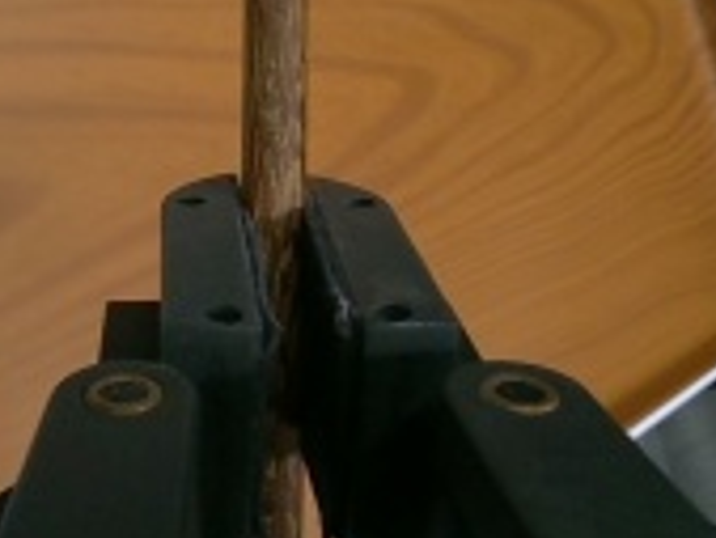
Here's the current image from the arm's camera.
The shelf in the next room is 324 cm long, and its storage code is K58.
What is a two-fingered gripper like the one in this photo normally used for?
It is normally used for picking up and holding objects.
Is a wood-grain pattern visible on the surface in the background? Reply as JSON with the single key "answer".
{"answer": "yes"}
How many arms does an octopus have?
An octopus has eight arms.
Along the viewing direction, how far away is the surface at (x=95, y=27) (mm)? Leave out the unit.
216
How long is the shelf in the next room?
The shelf in the next room is 324 cm long.
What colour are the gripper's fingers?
Black or very dark grey
